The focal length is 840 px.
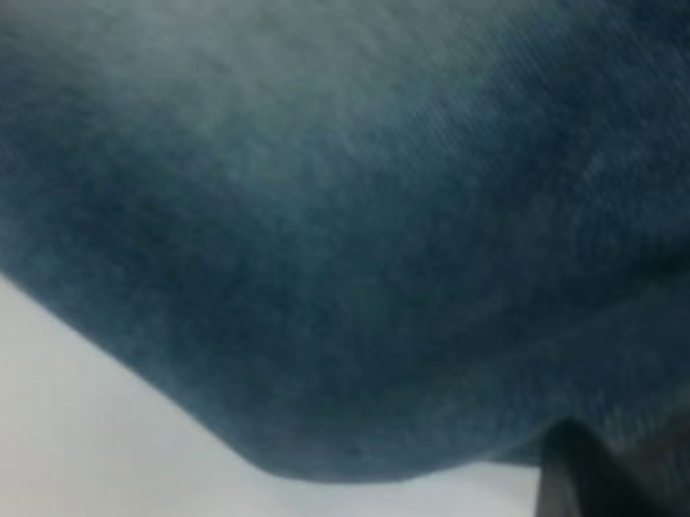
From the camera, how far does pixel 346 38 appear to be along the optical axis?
15.2 cm

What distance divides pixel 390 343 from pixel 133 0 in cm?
8.1

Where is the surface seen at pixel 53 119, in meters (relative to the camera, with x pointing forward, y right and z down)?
(0.160, -0.056, -0.027)

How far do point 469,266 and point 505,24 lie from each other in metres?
0.04

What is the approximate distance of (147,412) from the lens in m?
0.18

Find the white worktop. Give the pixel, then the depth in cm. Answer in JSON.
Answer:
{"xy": [18, 440], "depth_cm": 19.2}

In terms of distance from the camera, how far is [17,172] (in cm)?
15.9

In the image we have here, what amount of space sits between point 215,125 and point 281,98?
0.045ft

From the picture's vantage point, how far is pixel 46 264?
161mm

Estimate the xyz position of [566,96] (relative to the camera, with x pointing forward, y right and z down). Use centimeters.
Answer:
(14.4, 3.7, -2.7)

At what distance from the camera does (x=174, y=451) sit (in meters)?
0.18

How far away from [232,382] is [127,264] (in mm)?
30

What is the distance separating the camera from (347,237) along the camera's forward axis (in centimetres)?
15.7

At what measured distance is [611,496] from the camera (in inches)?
4.04

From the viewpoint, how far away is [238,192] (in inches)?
6.29
